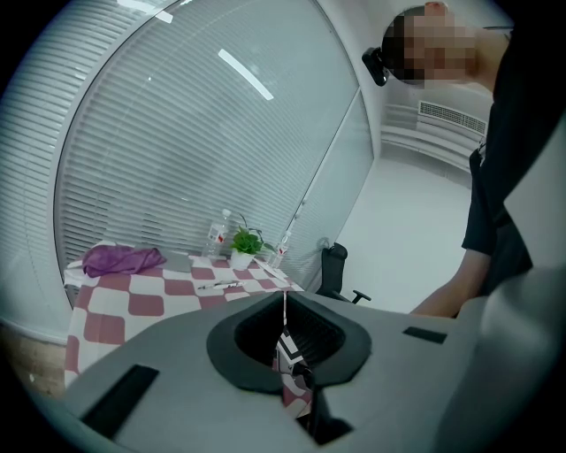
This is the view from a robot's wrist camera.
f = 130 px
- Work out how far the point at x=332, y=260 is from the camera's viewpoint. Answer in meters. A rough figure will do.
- ~1.56 meters.
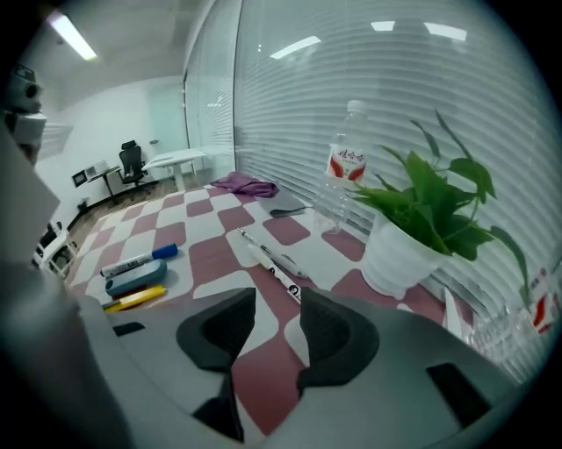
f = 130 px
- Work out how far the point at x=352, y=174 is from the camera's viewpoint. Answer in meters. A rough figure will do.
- ~0.18 meters.
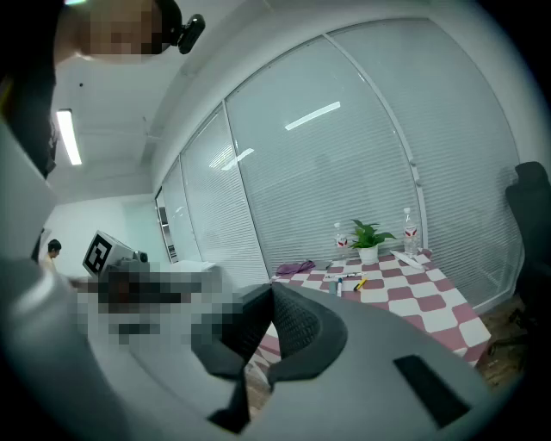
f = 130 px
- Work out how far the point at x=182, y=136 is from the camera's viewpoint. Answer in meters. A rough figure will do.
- ~1.43 meters.
